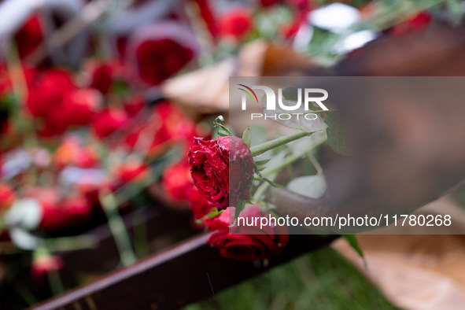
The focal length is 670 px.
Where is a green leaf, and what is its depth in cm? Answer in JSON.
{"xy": [336, 133], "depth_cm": 49.3}
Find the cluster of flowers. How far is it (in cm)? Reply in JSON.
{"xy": [226, 194], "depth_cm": 49.6}
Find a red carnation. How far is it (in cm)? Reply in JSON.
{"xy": [245, 241], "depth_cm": 53.5}
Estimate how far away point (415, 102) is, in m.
0.493
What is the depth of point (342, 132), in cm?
49.1
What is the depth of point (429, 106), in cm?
49.2
